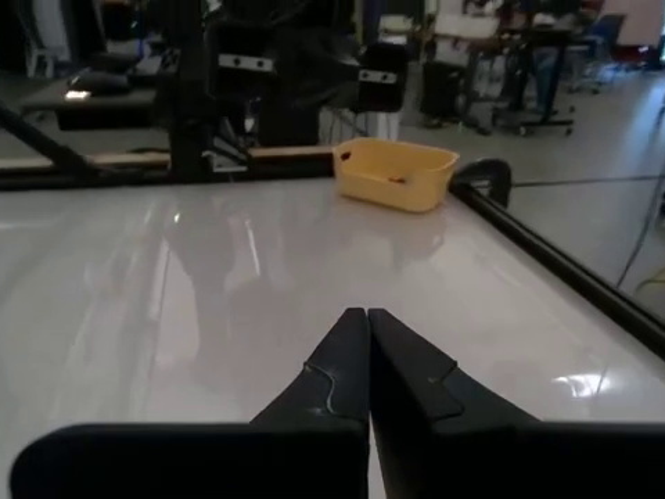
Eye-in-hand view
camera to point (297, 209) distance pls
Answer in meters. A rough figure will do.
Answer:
~0.58 m
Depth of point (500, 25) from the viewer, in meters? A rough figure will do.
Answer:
~4.46 m
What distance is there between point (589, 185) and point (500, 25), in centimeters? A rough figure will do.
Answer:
~211 cm
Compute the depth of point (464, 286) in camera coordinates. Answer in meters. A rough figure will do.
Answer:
~0.43 m
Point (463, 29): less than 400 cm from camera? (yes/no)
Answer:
No
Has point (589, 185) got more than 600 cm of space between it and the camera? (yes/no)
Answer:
No
